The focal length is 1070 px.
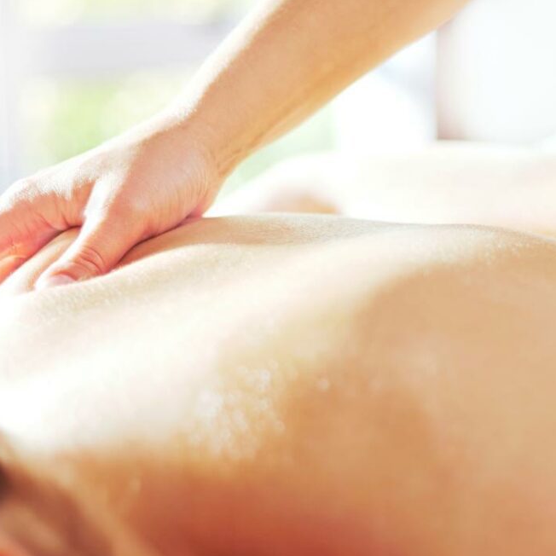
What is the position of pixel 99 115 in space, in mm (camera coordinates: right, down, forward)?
(-553, -503, 3314)

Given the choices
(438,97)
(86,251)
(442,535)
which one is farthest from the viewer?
(438,97)

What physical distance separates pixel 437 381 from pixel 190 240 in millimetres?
388

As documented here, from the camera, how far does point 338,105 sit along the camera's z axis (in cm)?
281

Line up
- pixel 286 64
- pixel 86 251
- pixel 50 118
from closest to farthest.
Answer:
1. pixel 86 251
2. pixel 286 64
3. pixel 50 118

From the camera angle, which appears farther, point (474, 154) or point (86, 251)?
point (474, 154)

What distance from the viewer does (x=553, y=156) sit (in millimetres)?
1316

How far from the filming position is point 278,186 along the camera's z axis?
4.75 feet

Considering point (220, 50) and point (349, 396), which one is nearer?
point (349, 396)

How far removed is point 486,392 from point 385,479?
9cm

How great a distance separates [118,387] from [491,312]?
0.27 metres

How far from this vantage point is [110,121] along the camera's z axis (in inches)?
131

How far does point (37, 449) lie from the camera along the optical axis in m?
0.71

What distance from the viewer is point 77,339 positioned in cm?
86

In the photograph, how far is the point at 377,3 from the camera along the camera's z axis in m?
1.28

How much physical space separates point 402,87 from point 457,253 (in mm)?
1628

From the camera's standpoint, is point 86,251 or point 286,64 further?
point 286,64

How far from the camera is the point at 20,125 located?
3011 mm

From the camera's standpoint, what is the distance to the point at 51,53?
2.99 m

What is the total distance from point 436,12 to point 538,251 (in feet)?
1.89

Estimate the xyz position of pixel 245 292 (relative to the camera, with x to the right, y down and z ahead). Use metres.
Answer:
(-0.03, 0.01, 0.85)

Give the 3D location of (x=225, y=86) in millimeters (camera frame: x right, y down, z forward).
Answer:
(-60, -221, 1229)

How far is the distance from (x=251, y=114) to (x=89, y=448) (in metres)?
0.61
